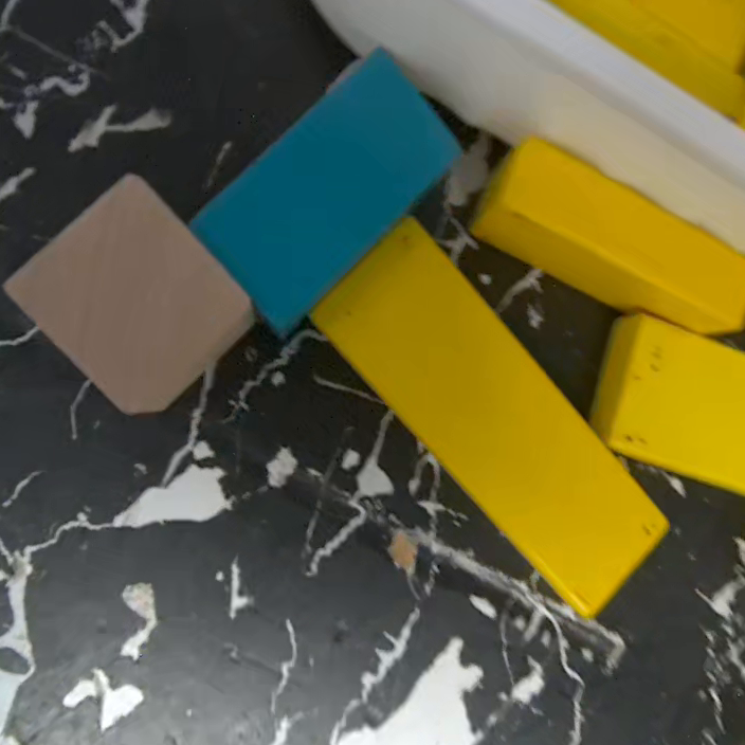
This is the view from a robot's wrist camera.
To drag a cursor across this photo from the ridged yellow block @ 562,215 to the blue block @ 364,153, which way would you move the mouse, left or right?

left

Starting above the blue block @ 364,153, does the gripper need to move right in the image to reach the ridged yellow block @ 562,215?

yes

